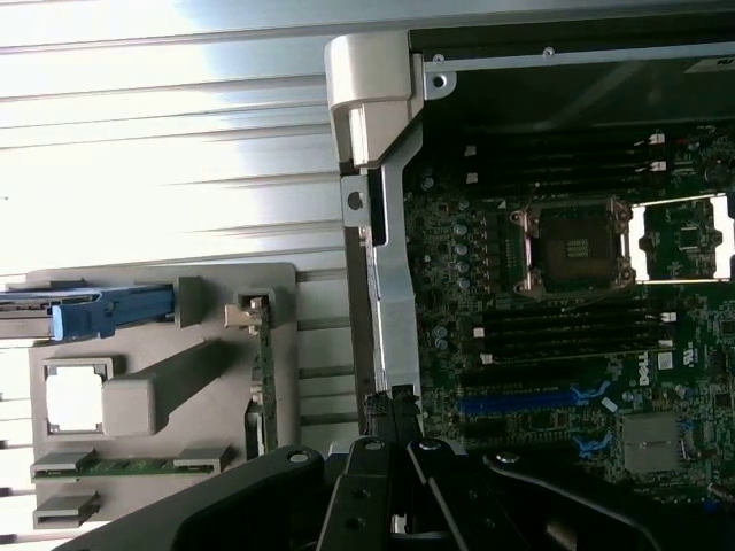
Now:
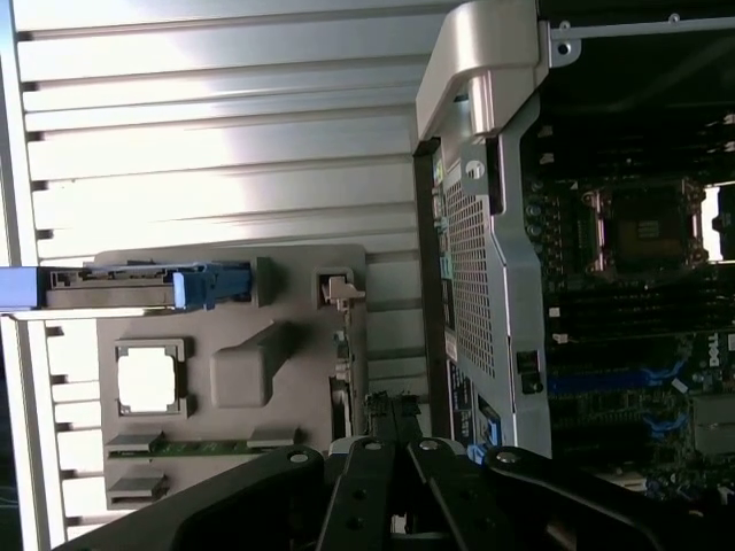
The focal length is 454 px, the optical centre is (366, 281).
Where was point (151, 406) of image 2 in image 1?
[79, 425]
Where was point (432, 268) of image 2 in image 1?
[360, 287]
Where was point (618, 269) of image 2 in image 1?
[546, 288]
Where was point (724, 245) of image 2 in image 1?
[652, 264]
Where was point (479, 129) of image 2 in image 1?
[358, 160]
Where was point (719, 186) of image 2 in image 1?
[644, 206]
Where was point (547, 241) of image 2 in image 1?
[475, 260]
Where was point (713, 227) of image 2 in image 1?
[640, 247]
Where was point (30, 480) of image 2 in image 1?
out of view
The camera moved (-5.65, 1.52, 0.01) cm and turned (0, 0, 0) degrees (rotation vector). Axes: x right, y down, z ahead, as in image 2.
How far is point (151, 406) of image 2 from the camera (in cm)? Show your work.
Same point in image 1: (79, 425)
Lens distortion: small
Corrected for the turn = (79, 425) rotated by (0, 0, 0) degrees = (79, 425)
Disparity in x = 79 − 151 = -72 px
Pixels from centre = 79 − 366 = -287 px
Depth = (focal length × move right − pixels from centre × move ahead) ÷ disparity = (454 × (-5.65) − (-287) × 0.01) ÷ (-72) = (-2565.1 − (-2.87)) ÷ (-72) = -2562.23 ÷ (-72) = 35.6 cm
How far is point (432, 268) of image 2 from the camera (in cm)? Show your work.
Same point in image 1: (360, 287)
Lens distortion: small
Corrected for the turn = (360, 287) rotated by (0, 0, 0) degrees = (360, 287)
Disparity in x = 360 − 432 = -72 px
Pixels from centre = 360 − 366 = -6 px
Depth = (focal length × move right − pixels from centre × move ahead) ÷ disparity = (454 × (-5.65) − (-6) × 0.01) ÷ (-72) = (-2565.1 − (-0.06)) ÷ (-72) = -2565.04 ÷ (-72) = 35.6 cm
